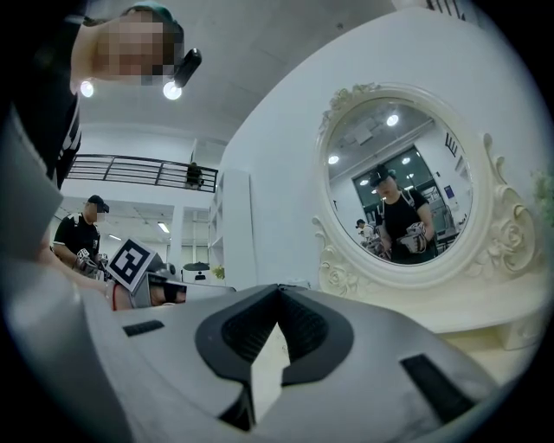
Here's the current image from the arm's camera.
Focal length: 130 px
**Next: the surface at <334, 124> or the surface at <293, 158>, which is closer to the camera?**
Checking the surface at <334, 124> against the surface at <293, 158>, the one with less depth is the surface at <334, 124>.

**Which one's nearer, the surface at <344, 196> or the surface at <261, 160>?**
Out of the surface at <344, 196> and the surface at <261, 160>, closest to the camera is the surface at <344, 196>.

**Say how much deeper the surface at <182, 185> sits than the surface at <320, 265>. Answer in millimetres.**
In this image, the surface at <182, 185> is behind the surface at <320, 265> by roughly 2607 millimeters.

